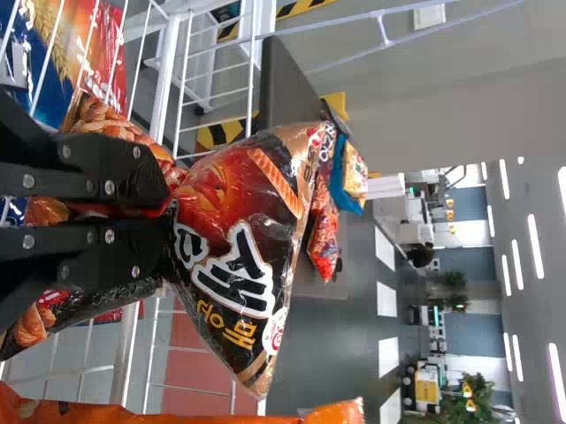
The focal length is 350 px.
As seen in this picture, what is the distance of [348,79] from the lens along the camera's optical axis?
1500mm

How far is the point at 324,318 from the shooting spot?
341.7cm

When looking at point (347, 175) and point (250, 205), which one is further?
point (347, 175)

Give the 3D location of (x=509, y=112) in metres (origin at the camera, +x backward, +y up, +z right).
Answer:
(-1.430, 0.405, 0.923)

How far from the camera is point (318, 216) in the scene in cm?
109.9

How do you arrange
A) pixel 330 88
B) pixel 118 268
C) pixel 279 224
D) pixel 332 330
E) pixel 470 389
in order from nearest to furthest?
pixel 118 268
pixel 279 224
pixel 330 88
pixel 332 330
pixel 470 389

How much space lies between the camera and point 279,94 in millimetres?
1021

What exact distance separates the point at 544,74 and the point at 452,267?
26.578 ft

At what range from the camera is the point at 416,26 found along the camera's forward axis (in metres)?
1.379

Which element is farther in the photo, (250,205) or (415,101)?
(415,101)

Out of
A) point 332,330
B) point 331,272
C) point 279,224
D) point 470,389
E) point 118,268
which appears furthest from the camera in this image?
point 470,389

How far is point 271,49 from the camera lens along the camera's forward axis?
3.333ft

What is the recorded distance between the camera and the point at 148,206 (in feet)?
0.535

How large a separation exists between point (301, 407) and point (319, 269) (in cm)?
222.5

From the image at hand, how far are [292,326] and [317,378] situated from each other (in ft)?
2.302

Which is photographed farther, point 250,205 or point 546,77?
point 546,77

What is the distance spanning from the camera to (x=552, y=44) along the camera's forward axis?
1.160m

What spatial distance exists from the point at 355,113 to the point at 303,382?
2338 millimetres

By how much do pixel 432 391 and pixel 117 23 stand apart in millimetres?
7611

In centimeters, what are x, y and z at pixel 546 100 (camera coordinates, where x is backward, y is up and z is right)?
(-134.6, 43.0, 101.1)

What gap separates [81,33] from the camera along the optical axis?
0.282 meters

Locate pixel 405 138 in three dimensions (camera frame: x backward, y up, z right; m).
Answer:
(-1.660, 0.344, 0.565)

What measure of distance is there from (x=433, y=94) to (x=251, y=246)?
1393mm
